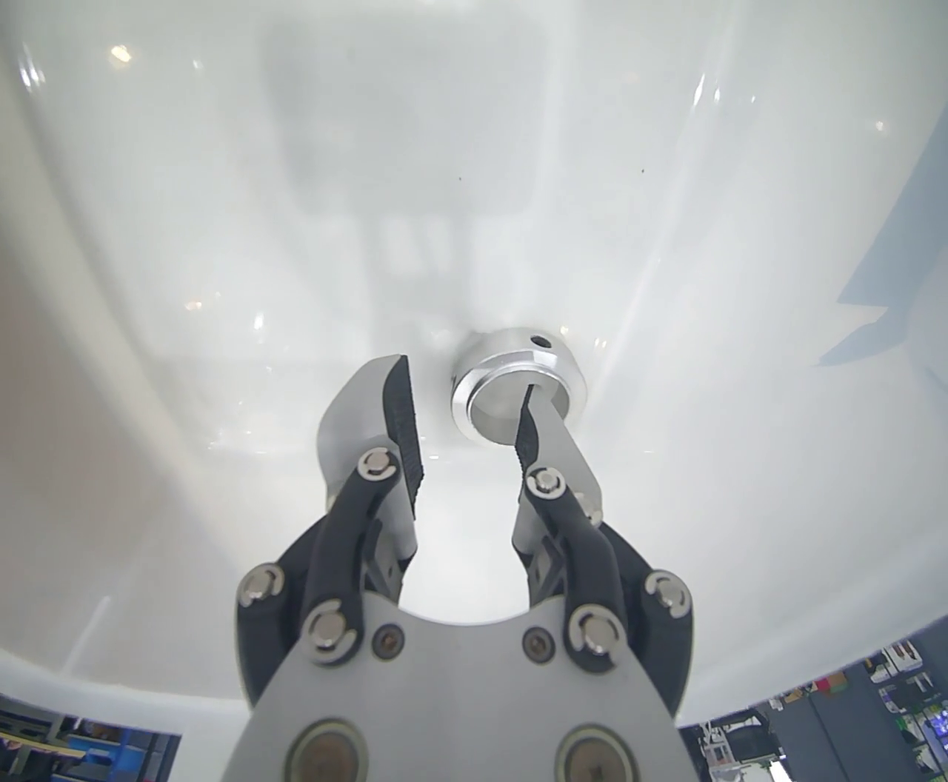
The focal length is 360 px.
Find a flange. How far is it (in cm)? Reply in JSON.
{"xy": [495, 370], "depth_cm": 11.8}
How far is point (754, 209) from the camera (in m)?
0.10
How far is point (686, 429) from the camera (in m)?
0.16
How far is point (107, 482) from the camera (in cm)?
13.9
